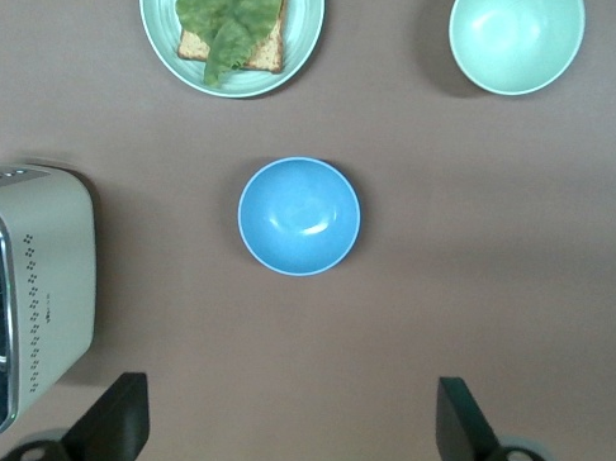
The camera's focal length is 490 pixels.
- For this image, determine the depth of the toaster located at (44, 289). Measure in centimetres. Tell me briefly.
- The toaster located at (44, 289) has a depth from the camera of 50.3 centimeters.
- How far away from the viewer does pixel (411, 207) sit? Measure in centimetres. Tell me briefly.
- The estimated depth of pixel (411, 207) from the camera is 58.8 centimeters.
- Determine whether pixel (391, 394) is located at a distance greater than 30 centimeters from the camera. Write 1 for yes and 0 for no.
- 1
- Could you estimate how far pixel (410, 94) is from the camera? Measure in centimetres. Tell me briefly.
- From the lens, pixel (410, 94) is about 55.6 centimeters away.
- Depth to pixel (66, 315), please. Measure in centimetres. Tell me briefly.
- From the lens, pixel (66, 315) is about 55.4 centimeters away.
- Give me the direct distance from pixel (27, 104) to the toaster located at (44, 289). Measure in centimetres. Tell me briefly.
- A string stretched from pixel (27, 104) to the toaster located at (44, 289) would measure 23.4 centimeters.
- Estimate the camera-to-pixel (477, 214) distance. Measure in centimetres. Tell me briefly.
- From where the picture was taken, pixel (477, 214) is about 58.5 centimeters away.
